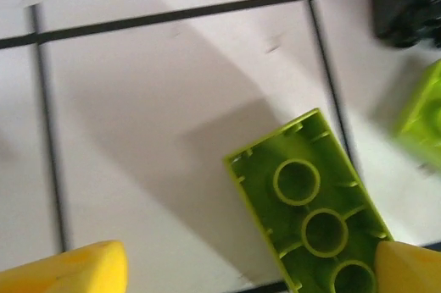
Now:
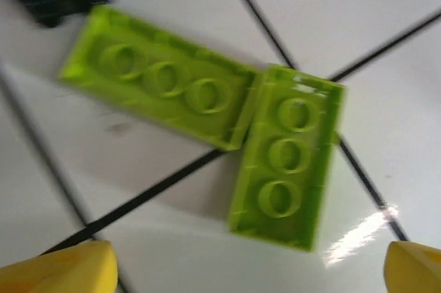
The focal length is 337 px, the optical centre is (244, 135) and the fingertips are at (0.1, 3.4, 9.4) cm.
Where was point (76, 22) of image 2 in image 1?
[416, 48]
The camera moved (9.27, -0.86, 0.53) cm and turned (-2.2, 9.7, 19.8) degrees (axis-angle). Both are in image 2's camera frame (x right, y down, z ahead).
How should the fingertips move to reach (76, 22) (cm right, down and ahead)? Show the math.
Same point in image 1: (416, 48)
Lens distortion: small
Corrected for the turn = (416, 48) rotated by (2.2, -9.7, -19.8) degrees = (313, -2)
Parallax in x = 313 - 76 = 237 px
Pixels from centre = 313 - 244 = 69 px
Depth = (focal length * move right - pixels from centre * move ahead) / parallax = (337 * 9.27 - 69 * 0.53) / 237 = (3123.99 - 36.57) / 237 = 3087.42 / 237 = 13.0 cm
Right of the camera = (x - centre x) * depth / focal length = (76 - 244) * 13.0 / 337 = -6.5 cm
Down from the camera = (y - centre y) * depth / focal length = (22 - 135) * 13.0 / 337 = -4.4 cm
Offset = (right, down, depth) - fingertips = (-6.5, -4.4, 13.0) - (0.1, 3.4, 9.4) = (-6.6, -7.8, 3.6) cm
Between the fingers? no
